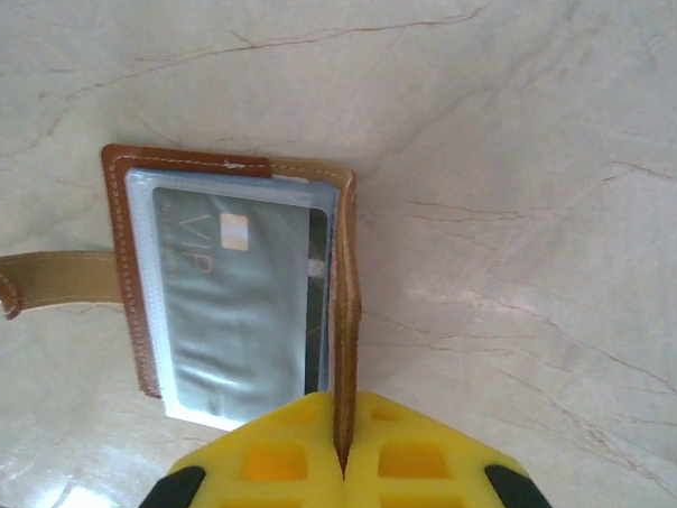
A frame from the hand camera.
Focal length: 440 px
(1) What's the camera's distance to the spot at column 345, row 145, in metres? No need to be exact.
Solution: 0.13 m
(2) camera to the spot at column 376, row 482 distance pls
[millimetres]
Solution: 61 mm
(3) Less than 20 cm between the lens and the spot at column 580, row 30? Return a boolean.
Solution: true
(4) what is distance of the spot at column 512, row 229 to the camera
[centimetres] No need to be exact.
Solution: 13 cm
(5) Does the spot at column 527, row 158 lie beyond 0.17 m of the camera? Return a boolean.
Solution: false
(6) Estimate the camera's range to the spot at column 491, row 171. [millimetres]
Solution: 124 mm
